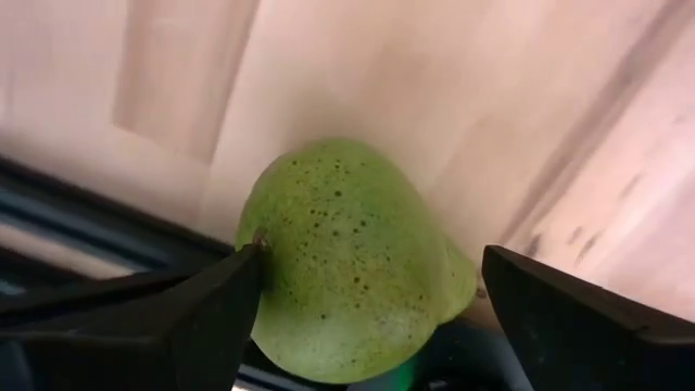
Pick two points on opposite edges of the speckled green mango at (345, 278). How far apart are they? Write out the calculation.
Real span ≈ 7.3 cm
Edges: (263, 173), (407, 358)
Apparent span = √((407 - 263)² + (358 - 173)²) = 234 px
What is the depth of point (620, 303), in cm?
6.7
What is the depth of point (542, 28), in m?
0.128
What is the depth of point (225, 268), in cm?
8.6
